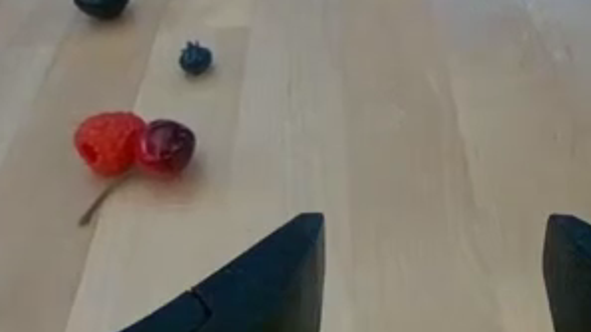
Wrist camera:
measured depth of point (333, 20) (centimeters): 31.8
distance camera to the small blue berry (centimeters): 29.9
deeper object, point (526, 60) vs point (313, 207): point (526, 60)
